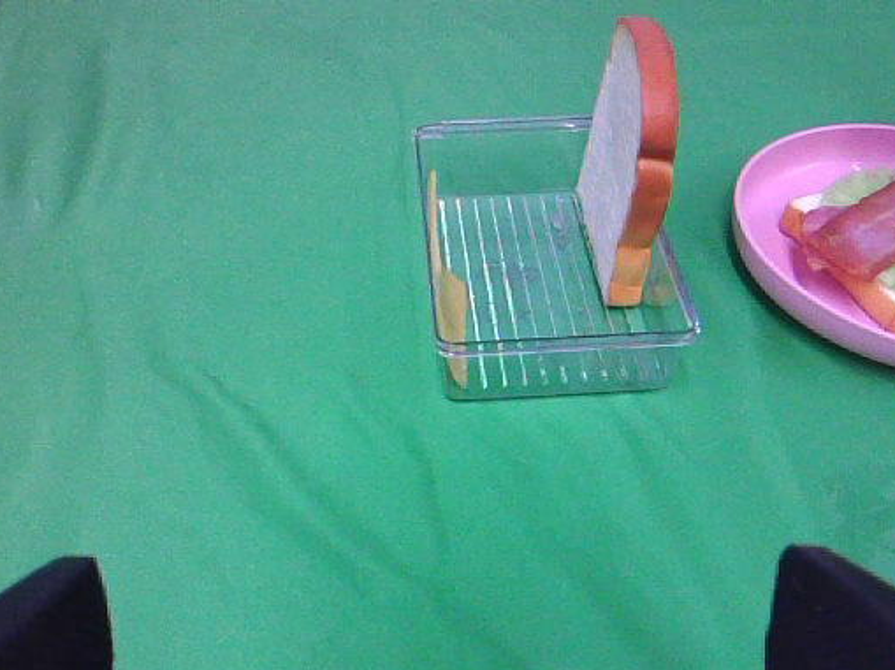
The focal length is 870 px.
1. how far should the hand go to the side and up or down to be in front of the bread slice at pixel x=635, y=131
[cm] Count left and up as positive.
-10.3, +3.6
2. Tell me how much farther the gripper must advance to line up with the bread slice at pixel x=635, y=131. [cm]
34.7
